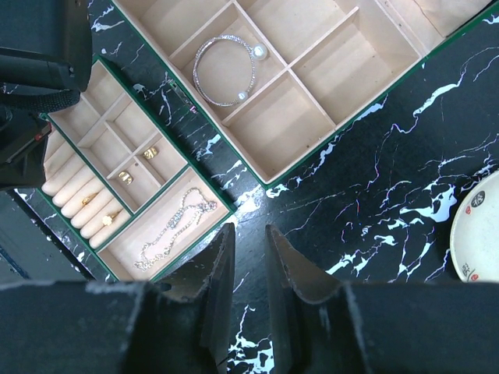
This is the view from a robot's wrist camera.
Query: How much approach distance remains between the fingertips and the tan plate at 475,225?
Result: 8.7 centimeters
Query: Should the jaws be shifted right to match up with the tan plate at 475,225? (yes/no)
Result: Yes
